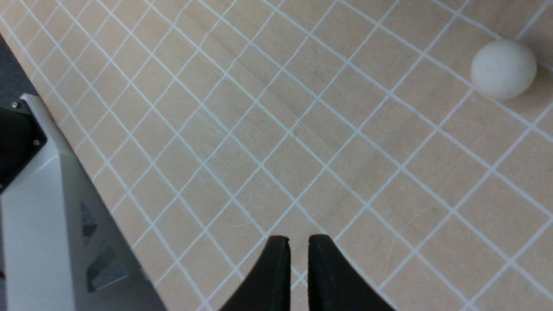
- Camera-to-point 201,129 range (mm)? Format: JSON
- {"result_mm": 394}
- What distance separates point 114,36 from point 274,43 (mm)? Format: JSON
- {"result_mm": 213}
- Say the depth of point 195,233. Measure in mm. Format: JSON
- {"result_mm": 374}
